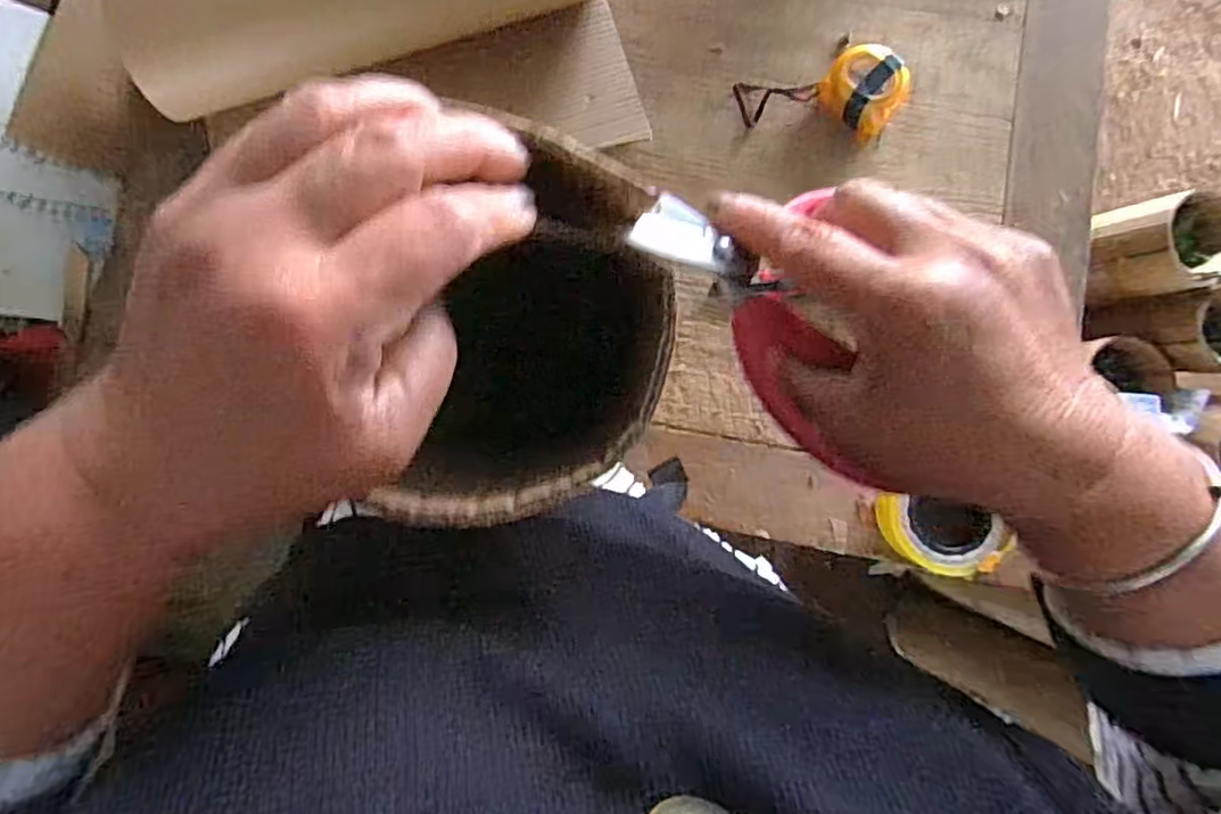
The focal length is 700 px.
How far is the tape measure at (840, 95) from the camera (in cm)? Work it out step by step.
Edge pixels: (735, 83), (907, 104)
Real span ≈ 17.4 cm
Apparent span = √((907 − 735)² + (104 − 83)²) = 173 px
Depth = focal length × real span / apparent span = 700 × 17.4 / 173 = 70.4 cm
